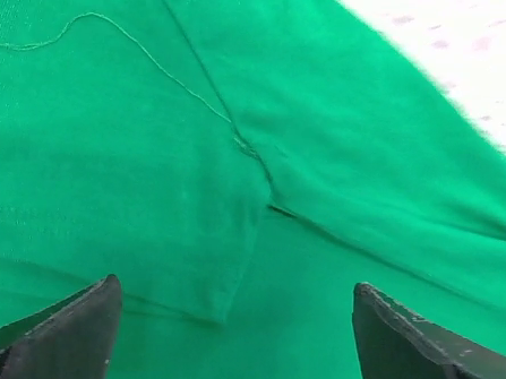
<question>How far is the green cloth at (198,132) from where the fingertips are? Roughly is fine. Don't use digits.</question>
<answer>Three inches.</answer>
